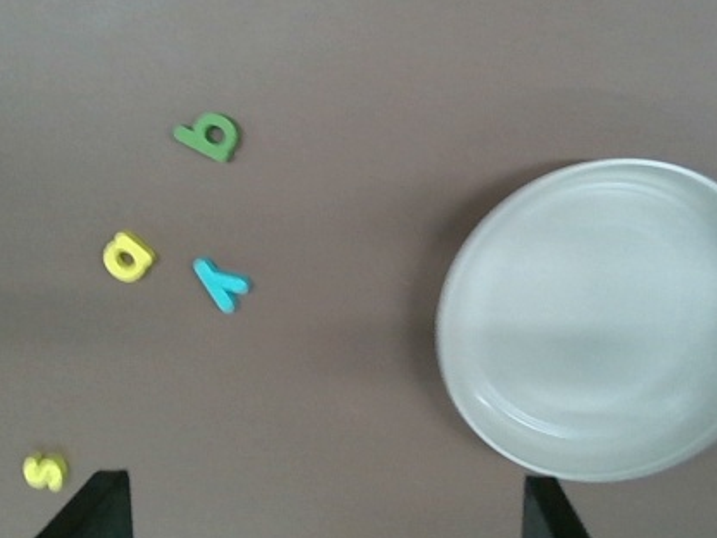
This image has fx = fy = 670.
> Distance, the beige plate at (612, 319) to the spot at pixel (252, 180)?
The beige plate at (612, 319) and the spot at pixel (252, 180) are 9.1 inches apart.
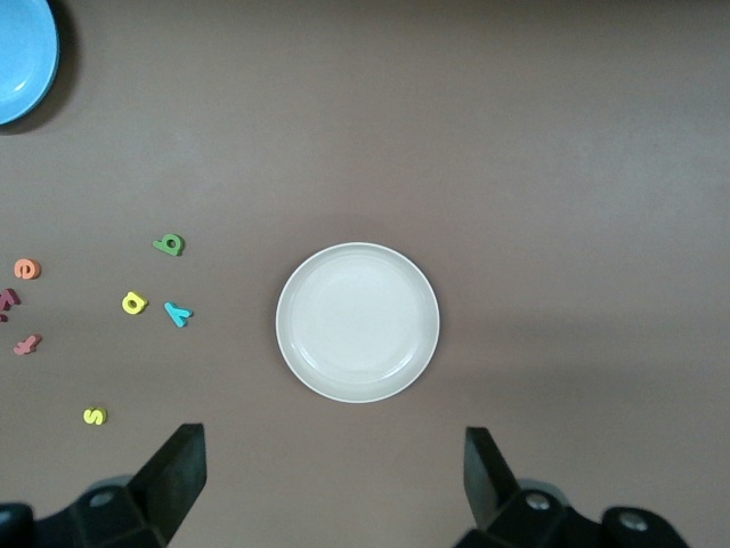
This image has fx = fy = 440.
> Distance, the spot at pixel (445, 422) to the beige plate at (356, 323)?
The spot at pixel (445, 422) and the beige plate at (356, 323) are 7.0 inches apart.
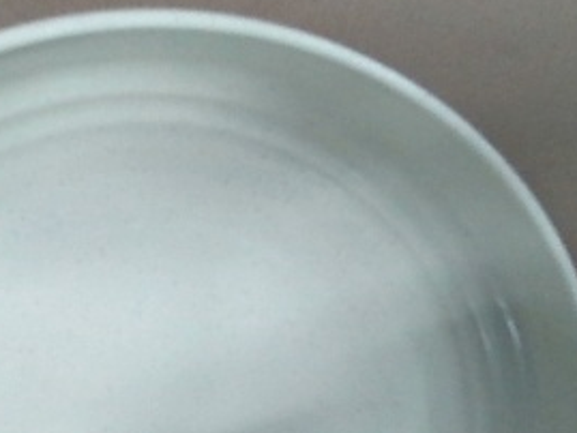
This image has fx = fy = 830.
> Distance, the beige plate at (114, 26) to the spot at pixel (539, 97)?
The beige plate at (114, 26) and the spot at pixel (539, 97) are 4.1 inches apart.
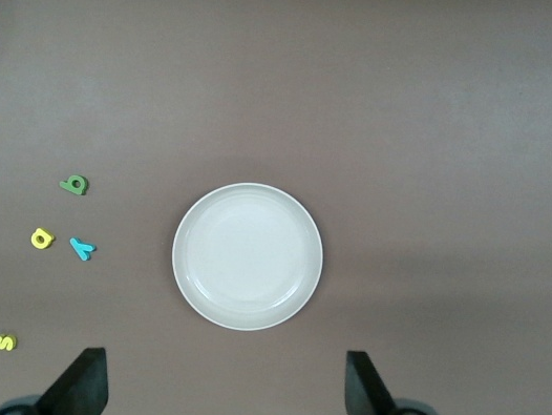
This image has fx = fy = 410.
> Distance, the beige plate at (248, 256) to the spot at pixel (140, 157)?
The beige plate at (248, 256) and the spot at pixel (140, 157) are 7.8 inches apart.
